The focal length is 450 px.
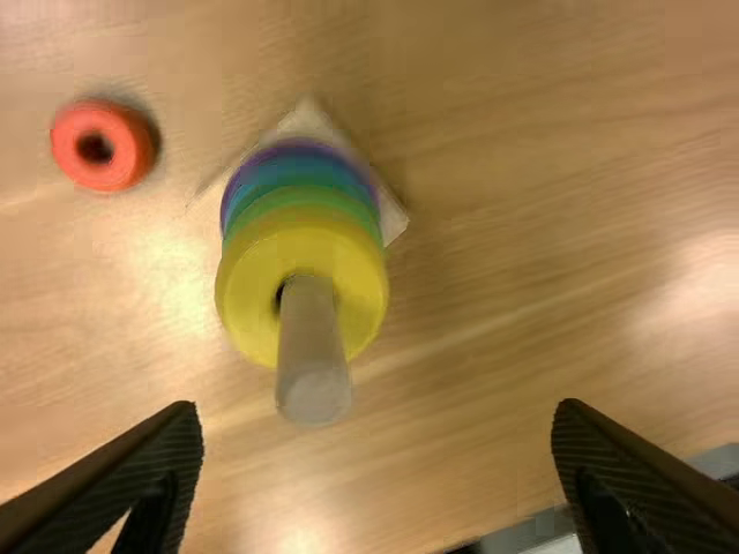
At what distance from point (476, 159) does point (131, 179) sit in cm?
18.4

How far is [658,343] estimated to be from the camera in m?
0.33

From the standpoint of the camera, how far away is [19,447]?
10.69 inches

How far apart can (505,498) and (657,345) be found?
16.5cm

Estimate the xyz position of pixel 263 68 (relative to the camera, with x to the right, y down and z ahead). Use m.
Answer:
(-0.055, -0.105, 0.227)

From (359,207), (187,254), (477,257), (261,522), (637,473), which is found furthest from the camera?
(261,522)

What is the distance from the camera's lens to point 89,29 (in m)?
0.21

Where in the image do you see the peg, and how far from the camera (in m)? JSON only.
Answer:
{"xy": [310, 371], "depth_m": 0.076}

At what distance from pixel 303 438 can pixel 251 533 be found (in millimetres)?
89

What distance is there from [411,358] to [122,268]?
18.1 centimetres

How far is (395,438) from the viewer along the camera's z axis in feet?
1.04

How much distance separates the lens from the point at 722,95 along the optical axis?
275mm

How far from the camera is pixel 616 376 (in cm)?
33.3

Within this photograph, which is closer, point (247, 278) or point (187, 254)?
point (247, 278)

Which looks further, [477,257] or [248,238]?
[477,257]

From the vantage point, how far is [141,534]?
0.07m

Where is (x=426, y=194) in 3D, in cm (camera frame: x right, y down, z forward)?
(3.1, -4.7, 26.4)

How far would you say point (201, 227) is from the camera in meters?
0.25
